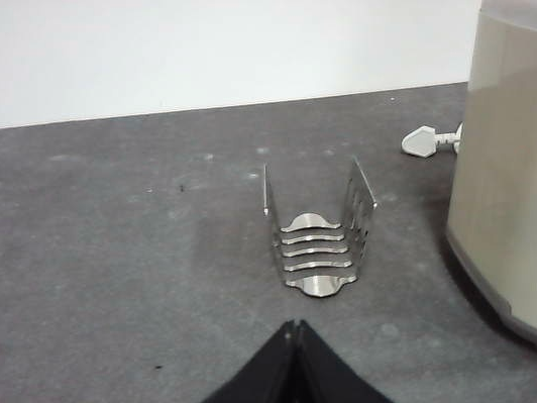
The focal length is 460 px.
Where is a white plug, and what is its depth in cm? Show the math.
Location: (421, 141)
Opposite edges: (431, 127), (432, 153)
Apparent size = sqrt((432 - 431)**2 + (153 - 127)**2) = 26 px
Physical size ~ 2.9 cm
Distance from the camera = focal length * physical size / apparent size = 460 * 2.9 / 26 = 51.3 cm
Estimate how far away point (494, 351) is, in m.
0.27
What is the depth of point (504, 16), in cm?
23.1
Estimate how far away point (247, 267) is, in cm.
35.8
